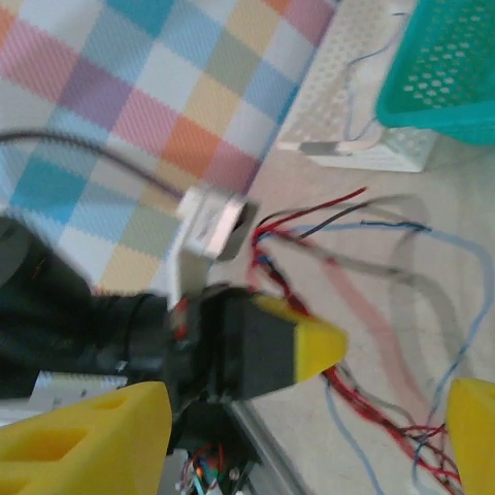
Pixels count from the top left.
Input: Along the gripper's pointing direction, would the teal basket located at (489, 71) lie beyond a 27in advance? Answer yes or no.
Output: No.
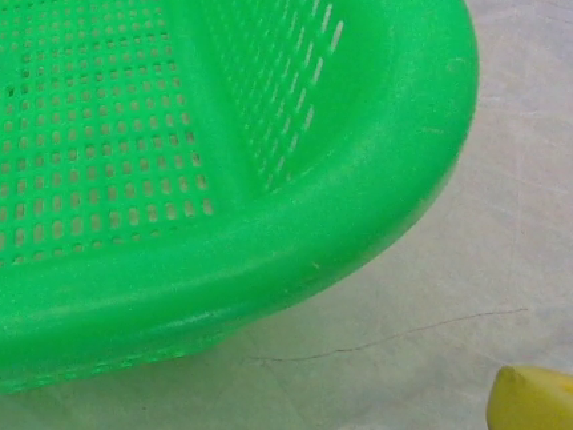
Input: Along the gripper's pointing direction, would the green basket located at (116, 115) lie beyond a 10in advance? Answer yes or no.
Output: No.
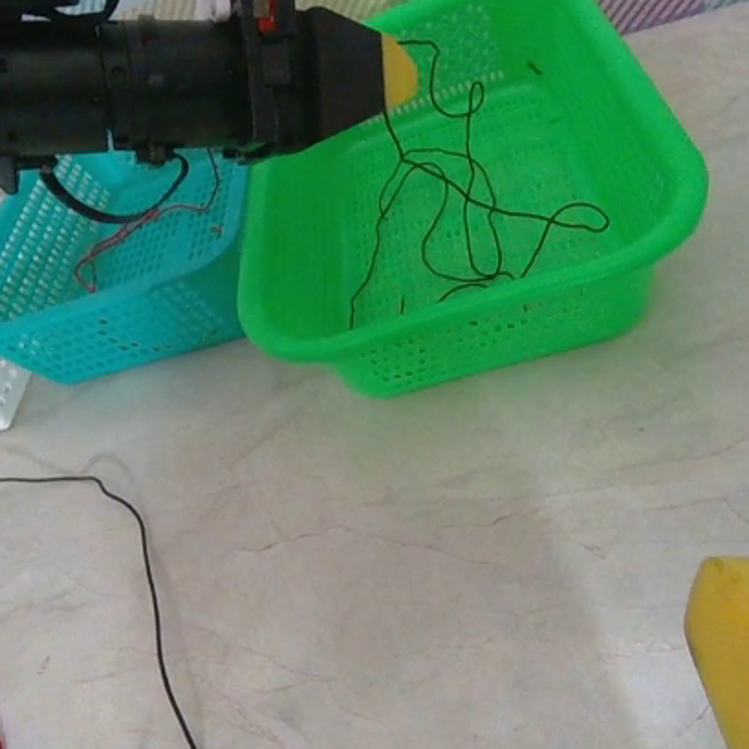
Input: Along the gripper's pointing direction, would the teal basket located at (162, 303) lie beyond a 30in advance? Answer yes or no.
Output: No.
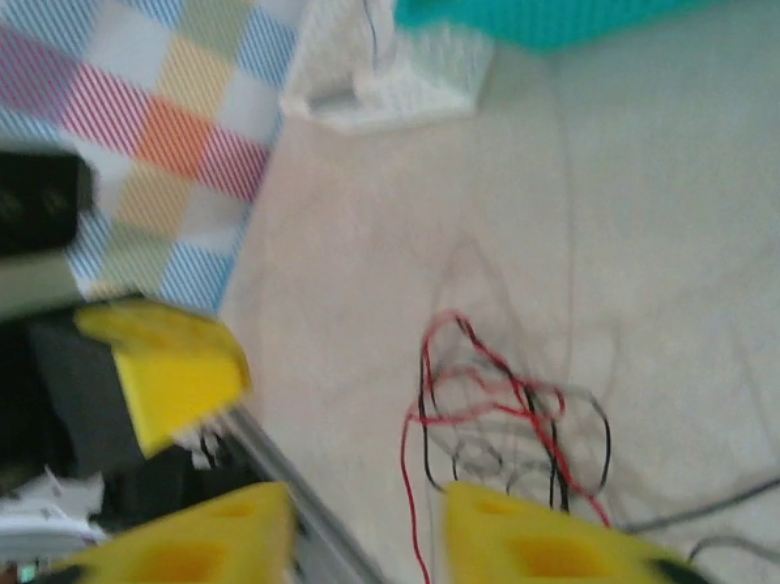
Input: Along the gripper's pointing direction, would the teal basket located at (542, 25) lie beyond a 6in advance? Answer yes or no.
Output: Yes.
